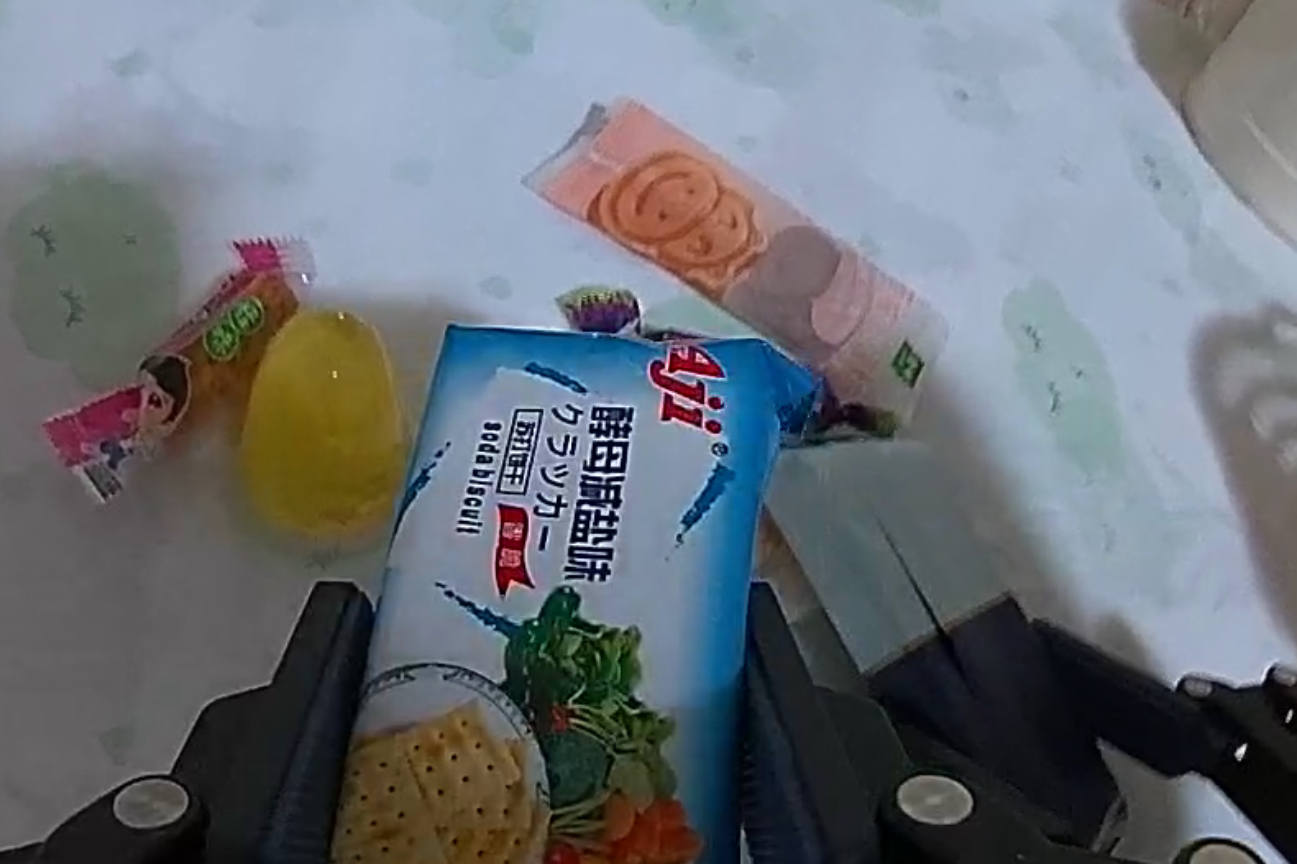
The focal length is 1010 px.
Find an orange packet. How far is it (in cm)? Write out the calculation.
Pixel: (636, 179)
Edge pixels: (572, 137), (925, 374)
Span in pixels = √((925 - 572)² + (374 - 137)²) = 425 px
Actual span ≈ 12.0 cm
Distance from the camera = focal length × actual span / span in pixels = 1010 × 12.0 / 425 = 28.5 cm
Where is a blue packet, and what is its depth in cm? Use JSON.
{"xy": [536, 846], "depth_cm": 9.2}
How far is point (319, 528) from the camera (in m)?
0.199
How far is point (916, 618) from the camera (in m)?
0.188
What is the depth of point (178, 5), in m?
0.288
